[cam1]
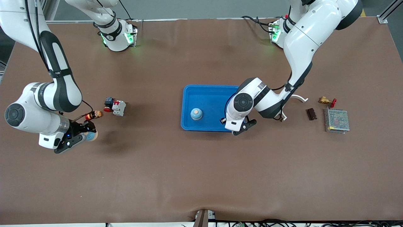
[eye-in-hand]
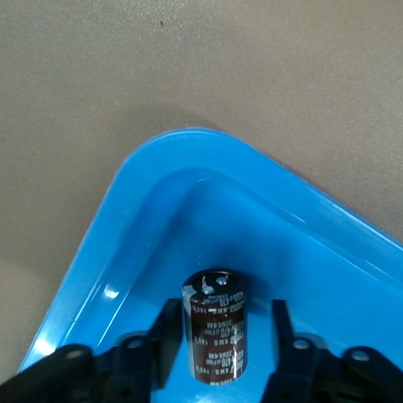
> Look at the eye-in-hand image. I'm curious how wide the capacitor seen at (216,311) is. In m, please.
Approx. 0.027 m
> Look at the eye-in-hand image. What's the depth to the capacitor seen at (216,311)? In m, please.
Approx. 0.135 m
